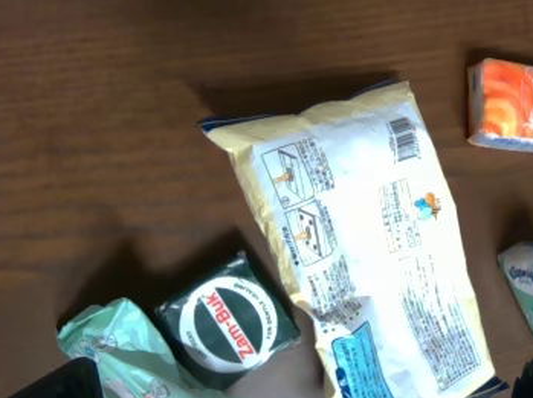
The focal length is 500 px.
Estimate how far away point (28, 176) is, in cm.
28.9
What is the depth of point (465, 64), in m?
0.340
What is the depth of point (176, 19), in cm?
30.5
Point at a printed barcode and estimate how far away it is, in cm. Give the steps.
Position in the image: (408, 144)
Edge pixels: (400, 120), (409, 157)
Size in the image = √((409 − 400)² + (157 − 120)²) = 38 px
Physical size ≈ 2.2 cm
Distance = focal length × physical size ÷ size in the image = 500 × 2.2 ÷ 38 = 28.9 cm
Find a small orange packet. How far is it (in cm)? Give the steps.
Position in the image: (523, 95)
Edge pixels: (524, 66), (524, 150)
Size in the image = 150 − 66 = 84 px
Physical size ≈ 5.3 cm
Distance = focal length × physical size ÷ size in the image = 500 × 5.3 ÷ 84 = 31.5 cm
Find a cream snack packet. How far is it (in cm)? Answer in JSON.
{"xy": [339, 174], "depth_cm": 26.4}
